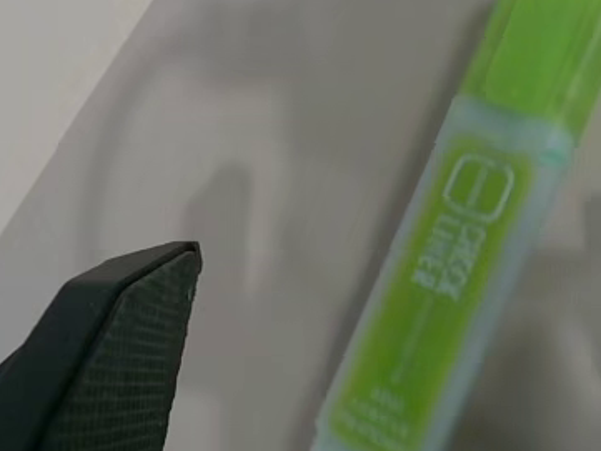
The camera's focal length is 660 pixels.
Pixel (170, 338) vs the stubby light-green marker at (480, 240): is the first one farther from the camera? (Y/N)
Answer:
N
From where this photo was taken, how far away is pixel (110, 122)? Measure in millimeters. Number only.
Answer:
200
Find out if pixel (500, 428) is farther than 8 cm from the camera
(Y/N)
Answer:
Y
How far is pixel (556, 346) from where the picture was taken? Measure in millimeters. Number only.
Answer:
122
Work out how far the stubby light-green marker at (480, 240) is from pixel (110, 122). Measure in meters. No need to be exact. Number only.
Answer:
0.13
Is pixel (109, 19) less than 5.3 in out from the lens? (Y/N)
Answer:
N
